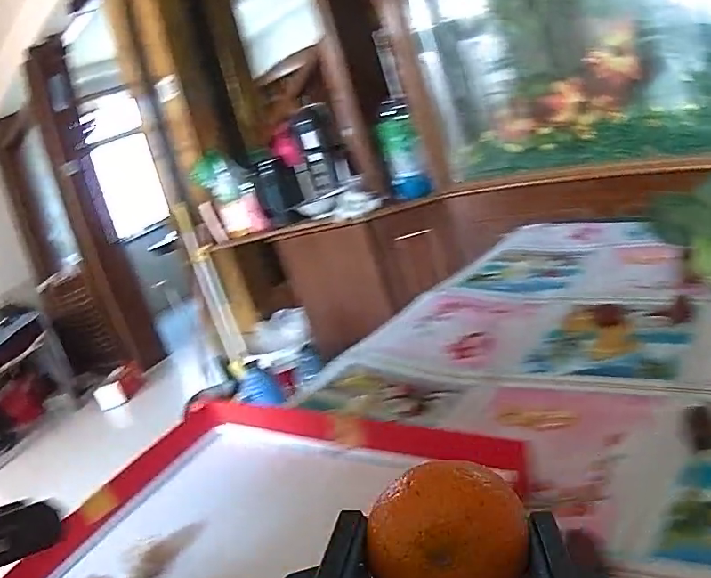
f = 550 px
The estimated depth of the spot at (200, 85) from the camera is 210.7 cm.
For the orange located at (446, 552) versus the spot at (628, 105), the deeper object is the spot at (628, 105).
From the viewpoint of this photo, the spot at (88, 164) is 340.9 cm away.
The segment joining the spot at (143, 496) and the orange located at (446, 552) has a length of 32.7 cm.
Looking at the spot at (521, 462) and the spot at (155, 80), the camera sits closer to the spot at (521, 462).
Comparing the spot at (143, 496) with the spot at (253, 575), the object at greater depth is the spot at (143, 496).
